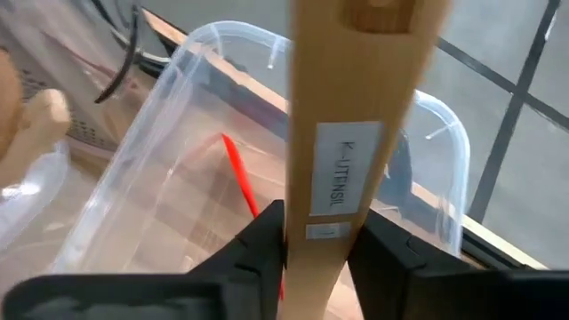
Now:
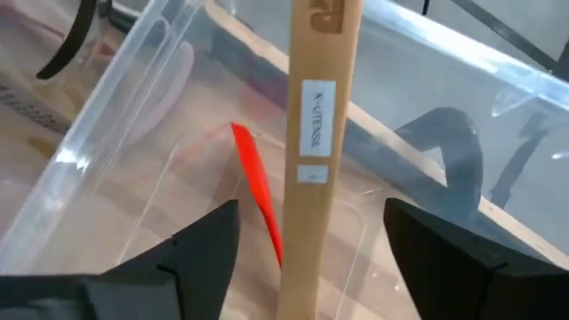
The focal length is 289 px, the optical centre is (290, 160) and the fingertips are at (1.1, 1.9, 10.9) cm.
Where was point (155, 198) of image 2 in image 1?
[162, 195]
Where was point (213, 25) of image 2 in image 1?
[210, 67]
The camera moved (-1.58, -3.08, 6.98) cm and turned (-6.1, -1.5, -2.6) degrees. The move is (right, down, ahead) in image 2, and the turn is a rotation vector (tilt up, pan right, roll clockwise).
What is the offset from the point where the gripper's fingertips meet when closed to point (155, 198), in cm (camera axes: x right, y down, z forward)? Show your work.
In image 1: (162, 195)
Lens distortion: small
Without the rotation = (162, 195) rotated by (6.1, 1.5, 2.6) degrees = (171, 158)
Disparity in y = 158 − 198 = -40 px
Pixels from centre = 158 − 160 = -2 px
Depth = (focal length × move down − pixels from centre × move ahead) / disparity = (289 × (-3.08) − (-2) × 6.98) / (-40) = (-890.12 − (-13.96)) / (-40) = -876.16 / (-40) = 21.9 cm
Right of the camera = (x − centre x) × depth / focal length = (155 − 290) × 21.9 / 289 = -10.2 cm
Down from the camera = (y − centre y) × depth / focal length = (198 − 160) × 21.9 / 289 = 2.9 cm
Offset = (right, down, depth) − fingertips = (-10.2, 2.9, 21.9) − (1.1, 1.9, 10.9) = (-11.3, 1.0, 11.0) cm
Is that point where the fingertips would close? no
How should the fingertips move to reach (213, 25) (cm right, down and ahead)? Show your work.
In image 1: (210, 67)
Lens distortion: small
Without the rotation = (210, 67) rotated by (6.1, 1.5, 2.6) degrees = (220, 29)
Disparity in x = 220 − 213 = 7 px, too small to triangulate
Depth ≈ 24.3 cm
Right of the camera ≈ -6.5 cm
Down from the camera ≈ -11.5 cm
Offset = (right, down, depth) − fingertips = (-6.5, -11.5, 24.3) − (1.1, 1.9, 10.9) = (-7.6, -13.4, 13.4) cm
Is that point where the fingertips would close? no
